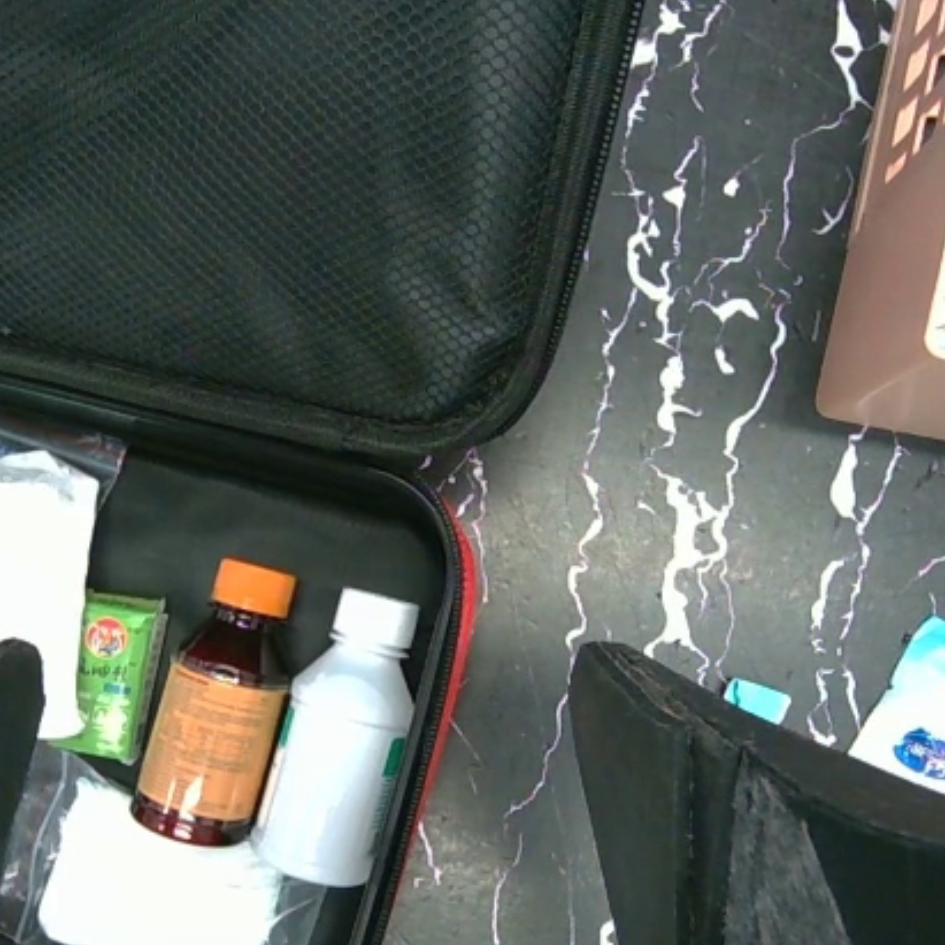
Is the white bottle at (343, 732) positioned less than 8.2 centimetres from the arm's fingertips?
nope
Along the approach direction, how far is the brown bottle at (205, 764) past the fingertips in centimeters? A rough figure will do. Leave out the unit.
6
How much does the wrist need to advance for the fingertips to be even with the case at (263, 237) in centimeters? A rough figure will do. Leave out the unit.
14
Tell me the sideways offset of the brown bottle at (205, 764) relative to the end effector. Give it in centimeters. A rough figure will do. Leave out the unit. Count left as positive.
4
